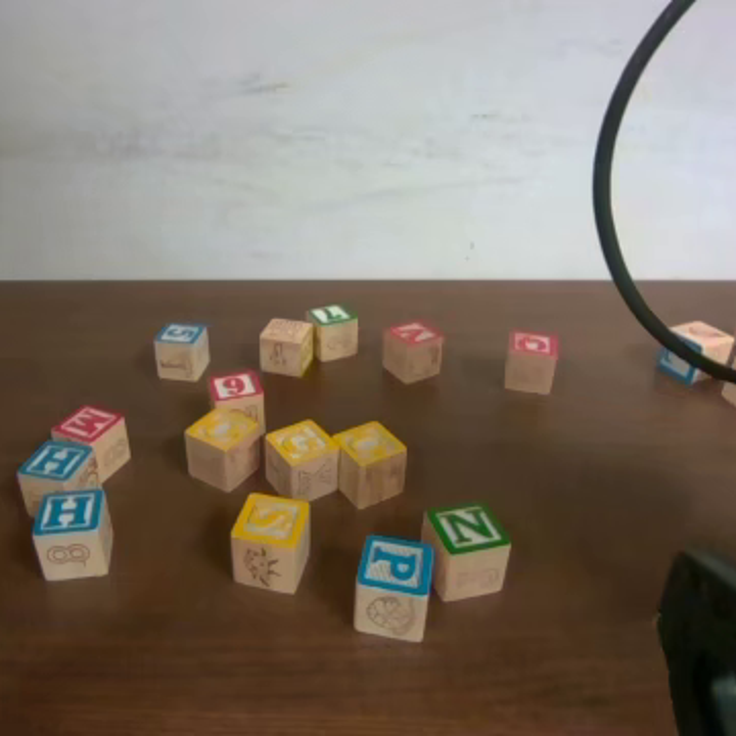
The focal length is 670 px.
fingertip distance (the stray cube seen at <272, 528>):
21.0 cm
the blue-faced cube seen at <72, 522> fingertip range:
23.7 cm
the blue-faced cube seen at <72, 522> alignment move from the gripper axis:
left: 10.2 cm / down: 12.6 cm
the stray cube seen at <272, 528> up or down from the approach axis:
down
